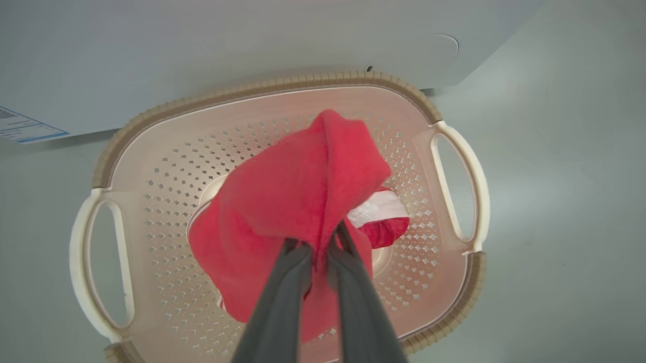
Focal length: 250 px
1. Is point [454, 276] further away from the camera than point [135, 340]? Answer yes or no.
Yes
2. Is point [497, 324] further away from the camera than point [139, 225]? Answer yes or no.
Yes
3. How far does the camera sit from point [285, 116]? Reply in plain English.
Measured from the camera, point [285, 116] is 9.3 inches away.
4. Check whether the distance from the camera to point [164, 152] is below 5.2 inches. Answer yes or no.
No
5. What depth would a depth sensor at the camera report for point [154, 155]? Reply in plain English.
From the viewpoint of this photo, point [154, 155] is 8.5 inches away.
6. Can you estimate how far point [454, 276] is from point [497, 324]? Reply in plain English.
Measured in 3D, the distance from point [497, 324] to point [454, 276] is 11.4 inches.
